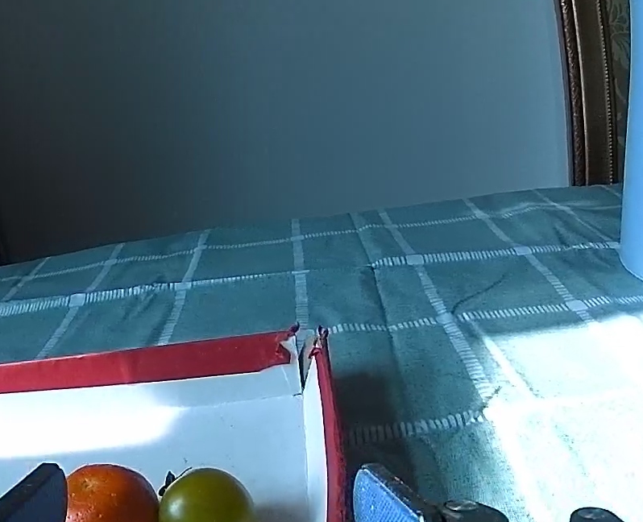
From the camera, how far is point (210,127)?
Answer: 1.136 m.
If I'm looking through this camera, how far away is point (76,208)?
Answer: 1.248 m.
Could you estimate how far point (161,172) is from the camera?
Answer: 1.187 m.
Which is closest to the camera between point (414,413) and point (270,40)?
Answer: Point (414,413).
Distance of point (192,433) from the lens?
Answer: 0.282 m.
